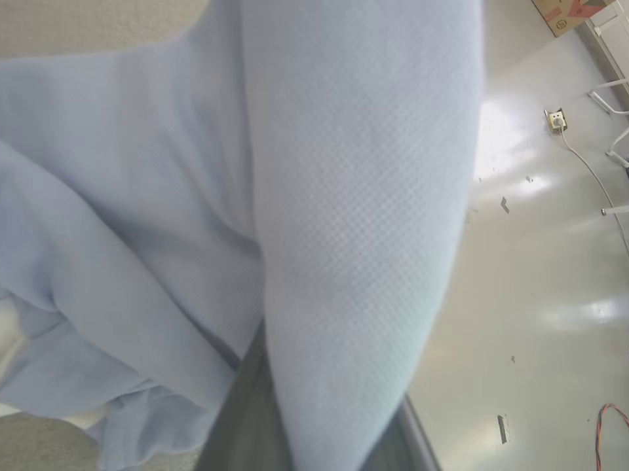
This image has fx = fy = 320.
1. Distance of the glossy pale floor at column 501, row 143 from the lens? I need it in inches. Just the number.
45.5
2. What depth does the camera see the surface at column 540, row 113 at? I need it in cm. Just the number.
137.1
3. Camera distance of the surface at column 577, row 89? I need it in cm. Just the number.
171.1
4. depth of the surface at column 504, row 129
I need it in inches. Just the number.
46.6
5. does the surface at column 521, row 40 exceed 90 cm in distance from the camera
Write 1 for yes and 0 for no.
1
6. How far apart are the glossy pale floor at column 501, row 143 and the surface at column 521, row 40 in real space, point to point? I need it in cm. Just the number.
73.2
